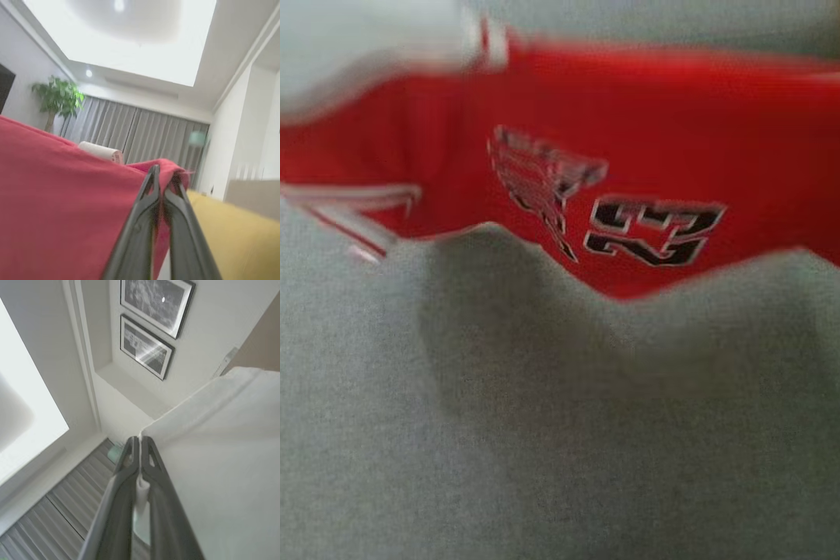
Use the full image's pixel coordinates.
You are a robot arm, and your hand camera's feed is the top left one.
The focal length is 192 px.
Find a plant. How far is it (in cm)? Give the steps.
Pixel: (57, 97)
Edge pixels: (49, 78), (67, 119)
Size in the image = √((67 - 49)² + (119 - 78)²) = 45 px
Physical size ≈ 71.9 cm
Depth = focal length × physical size / size in the image = 192 × 71.9 / 45 = 306.8 cm
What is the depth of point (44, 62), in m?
3.123
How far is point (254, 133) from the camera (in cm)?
189.0
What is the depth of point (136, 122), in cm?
398.1
